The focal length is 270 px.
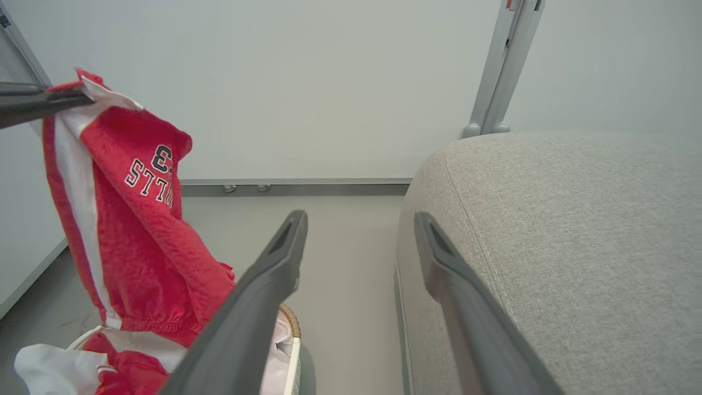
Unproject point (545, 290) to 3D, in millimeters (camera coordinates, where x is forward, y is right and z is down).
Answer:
(192, 142, 68)

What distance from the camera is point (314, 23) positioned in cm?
50.0

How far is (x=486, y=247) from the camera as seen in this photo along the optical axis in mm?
238

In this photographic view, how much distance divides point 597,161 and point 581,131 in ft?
0.353

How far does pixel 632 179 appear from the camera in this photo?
253 mm

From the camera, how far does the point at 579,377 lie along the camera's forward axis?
0.152m

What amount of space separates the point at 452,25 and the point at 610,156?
0.364 meters

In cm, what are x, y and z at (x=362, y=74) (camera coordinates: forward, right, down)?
(55.9, 2.6, -25.6)

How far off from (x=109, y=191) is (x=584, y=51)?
31.22 inches

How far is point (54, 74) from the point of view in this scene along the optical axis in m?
0.548

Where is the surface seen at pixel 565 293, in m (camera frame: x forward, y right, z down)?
(0.185, 0.152, 0.068)

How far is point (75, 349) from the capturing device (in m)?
0.326

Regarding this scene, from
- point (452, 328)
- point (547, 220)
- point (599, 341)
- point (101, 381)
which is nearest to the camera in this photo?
point (452, 328)

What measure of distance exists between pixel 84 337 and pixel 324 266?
1.320 ft

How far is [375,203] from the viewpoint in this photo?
0.762 metres

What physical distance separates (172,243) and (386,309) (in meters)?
0.412

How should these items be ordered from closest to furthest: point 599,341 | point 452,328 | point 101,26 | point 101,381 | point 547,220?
point 452,328, point 599,341, point 547,220, point 101,381, point 101,26

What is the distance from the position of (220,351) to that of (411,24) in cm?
58.8

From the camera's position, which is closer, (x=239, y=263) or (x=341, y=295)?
(x=341, y=295)

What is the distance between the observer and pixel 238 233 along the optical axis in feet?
2.259

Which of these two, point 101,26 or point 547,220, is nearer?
point 547,220

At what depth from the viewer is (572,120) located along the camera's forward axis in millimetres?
609

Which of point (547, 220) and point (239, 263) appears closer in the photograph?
point (547, 220)
